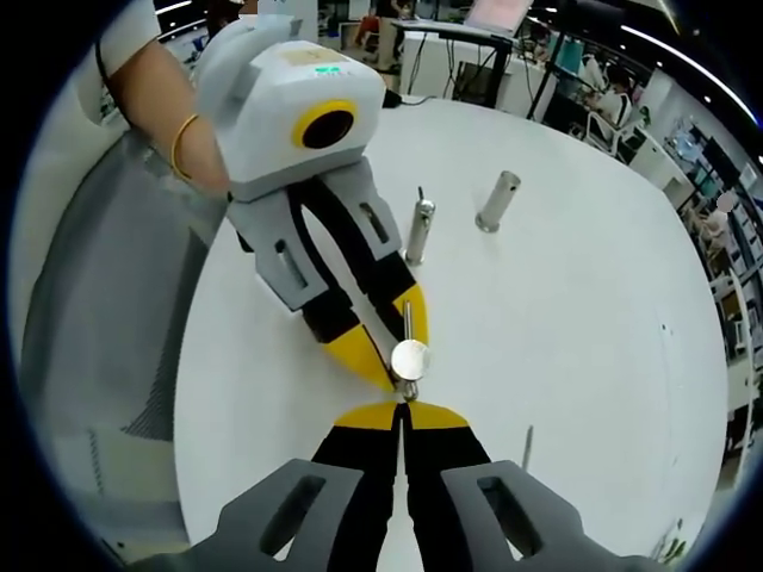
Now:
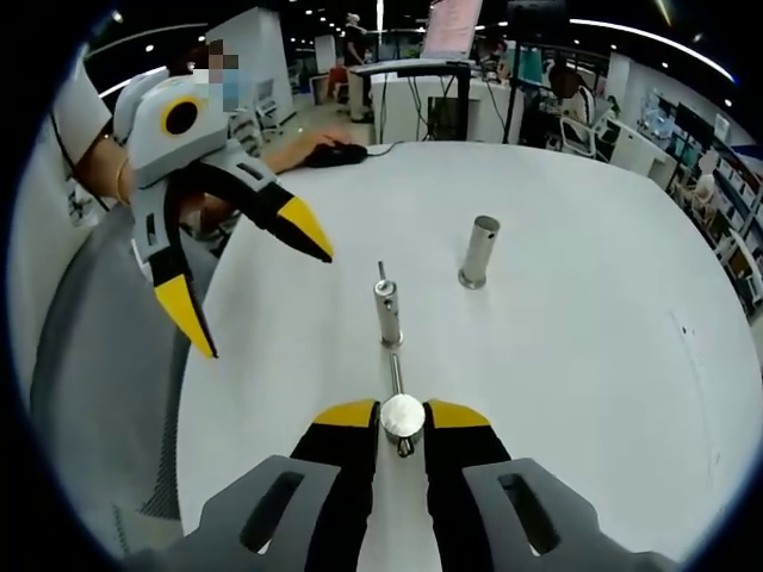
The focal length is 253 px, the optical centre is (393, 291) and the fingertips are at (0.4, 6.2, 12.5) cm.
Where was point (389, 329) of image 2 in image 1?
[414, 247]
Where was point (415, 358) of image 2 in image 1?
[430, 280]
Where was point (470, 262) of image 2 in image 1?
[489, 208]
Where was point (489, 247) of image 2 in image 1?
[508, 199]
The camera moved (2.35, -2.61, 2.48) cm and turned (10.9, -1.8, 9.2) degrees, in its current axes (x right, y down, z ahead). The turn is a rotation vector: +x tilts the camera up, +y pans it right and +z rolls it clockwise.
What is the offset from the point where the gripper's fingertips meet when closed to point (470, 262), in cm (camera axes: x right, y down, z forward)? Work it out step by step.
In image 1: (489, 208)
Lens distortion: too large to triangulate
Depth ≈ 20.1 cm
Right of the camera ≈ 6.3 cm
Down from the camera ≈ -2.4 cm
From the fingertips = (right, down, depth) - fingertips = (6.3, -2.4, 20.1) - (0.4, 6.2, 12.5) = (5.9, -8.6, 7.6) cm
Is that point where the fingertips would close? no
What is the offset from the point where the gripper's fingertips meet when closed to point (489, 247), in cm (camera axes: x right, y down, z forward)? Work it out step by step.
In image 1: (508, 199)
Lens distortion: too large to triangulate
Depth ≈ 18.0 cm
Right of the camera ≈ 7.3 cm
Down from the camera ≈ -3.3 cm
From the fingertips = (right, down, depth) - fingertips = (7.3, -3.3, 18.0) - (0.4, 6.2, 12.5) = (6.9, -9.5, 5.5) cm
Is that point where the fingertips would close? no
